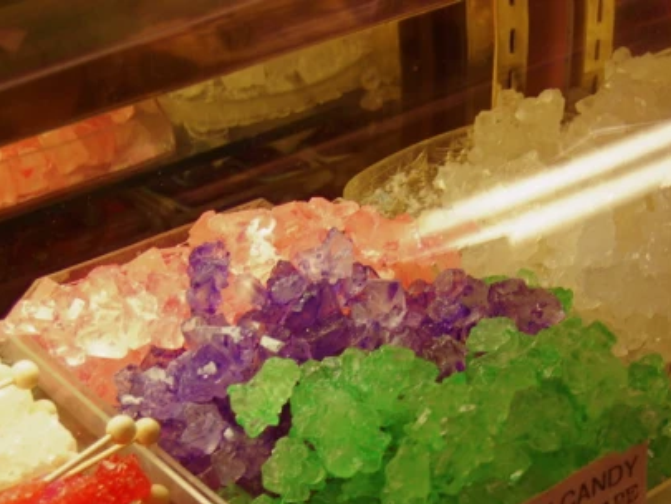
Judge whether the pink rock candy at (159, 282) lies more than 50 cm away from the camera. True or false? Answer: true
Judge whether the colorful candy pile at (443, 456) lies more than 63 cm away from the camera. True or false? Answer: true
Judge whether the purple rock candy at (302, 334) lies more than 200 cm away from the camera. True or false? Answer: false
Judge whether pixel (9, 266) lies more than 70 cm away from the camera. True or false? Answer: true
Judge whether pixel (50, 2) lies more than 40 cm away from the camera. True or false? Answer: true
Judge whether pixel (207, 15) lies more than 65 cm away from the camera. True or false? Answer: true
